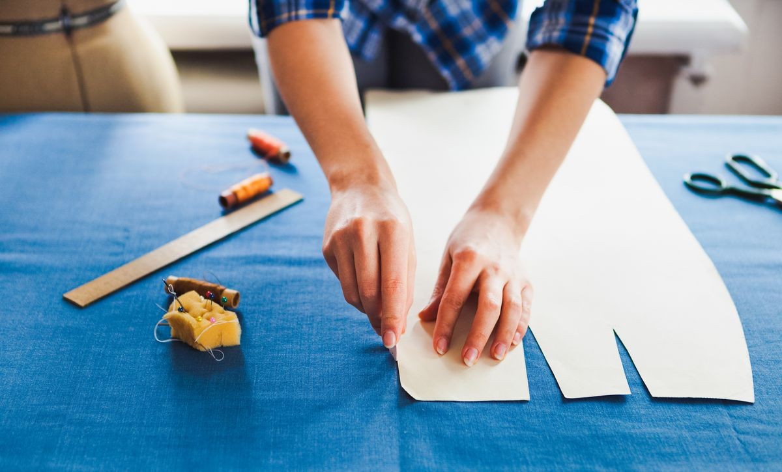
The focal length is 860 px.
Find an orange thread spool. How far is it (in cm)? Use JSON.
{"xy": [246, 190], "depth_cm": 88.9}
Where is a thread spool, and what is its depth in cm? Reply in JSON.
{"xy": [203, 289], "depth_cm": 75.9}
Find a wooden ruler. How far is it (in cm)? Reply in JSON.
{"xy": [182, 247], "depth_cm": 82.7}
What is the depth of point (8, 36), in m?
1.12
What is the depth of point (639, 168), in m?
0.96
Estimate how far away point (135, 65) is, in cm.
120.5
